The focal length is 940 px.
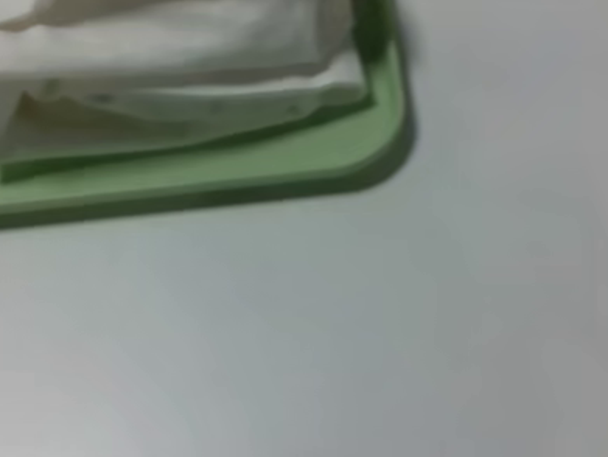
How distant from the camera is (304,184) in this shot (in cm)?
39.5

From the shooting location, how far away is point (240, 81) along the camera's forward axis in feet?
1.230

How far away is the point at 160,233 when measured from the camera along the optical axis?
0.392 meters

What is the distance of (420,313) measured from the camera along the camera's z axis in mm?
364

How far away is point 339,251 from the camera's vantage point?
14.93 inches

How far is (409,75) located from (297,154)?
0.063 m

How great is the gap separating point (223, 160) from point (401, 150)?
76 millimetres

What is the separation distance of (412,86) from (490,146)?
45mm

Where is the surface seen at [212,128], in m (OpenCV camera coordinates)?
(-0.038, -0.042, 0.392)

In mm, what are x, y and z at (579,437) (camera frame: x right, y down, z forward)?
(97, 74, 336)

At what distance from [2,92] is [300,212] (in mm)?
125

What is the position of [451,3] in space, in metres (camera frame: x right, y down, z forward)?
(0.068, -0.103, 0.434)

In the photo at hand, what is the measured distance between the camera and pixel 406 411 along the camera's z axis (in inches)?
13.63

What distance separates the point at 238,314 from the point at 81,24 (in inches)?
4.94

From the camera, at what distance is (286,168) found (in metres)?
0.396

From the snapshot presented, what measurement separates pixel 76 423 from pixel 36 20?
151 mm

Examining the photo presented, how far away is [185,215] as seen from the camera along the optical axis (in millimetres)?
395

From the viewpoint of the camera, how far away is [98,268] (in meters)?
0.388
